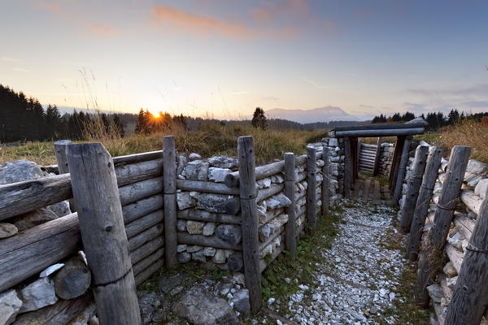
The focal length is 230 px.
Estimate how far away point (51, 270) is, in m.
1.473
